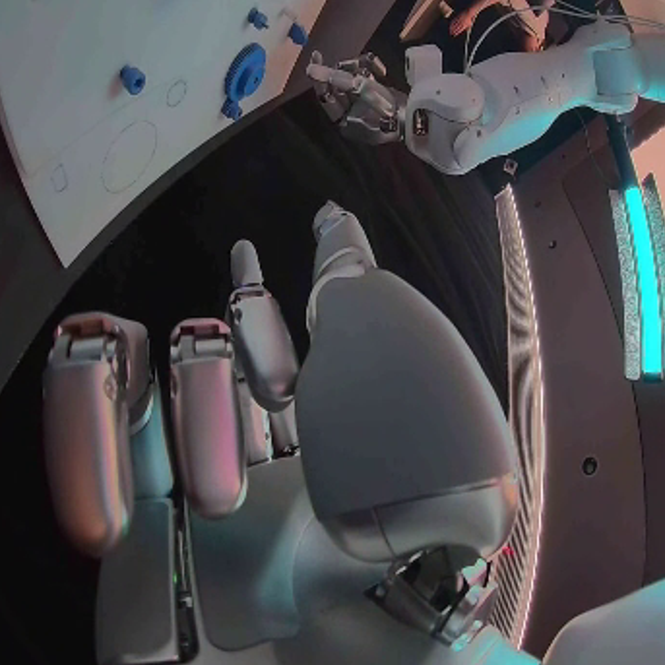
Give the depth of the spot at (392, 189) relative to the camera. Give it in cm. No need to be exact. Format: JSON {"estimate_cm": 104}
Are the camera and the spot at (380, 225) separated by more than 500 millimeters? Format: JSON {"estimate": true}
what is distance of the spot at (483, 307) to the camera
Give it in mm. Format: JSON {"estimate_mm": 1370}
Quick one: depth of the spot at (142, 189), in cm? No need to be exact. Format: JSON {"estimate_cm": 22}
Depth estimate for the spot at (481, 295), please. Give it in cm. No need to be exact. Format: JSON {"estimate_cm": 139}
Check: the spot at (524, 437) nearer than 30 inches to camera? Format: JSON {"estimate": false}
